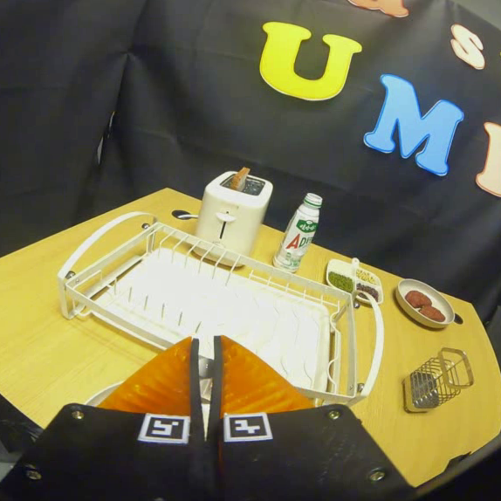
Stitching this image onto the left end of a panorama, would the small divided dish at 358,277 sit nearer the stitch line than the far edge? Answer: yes
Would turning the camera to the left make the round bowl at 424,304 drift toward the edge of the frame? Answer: yes
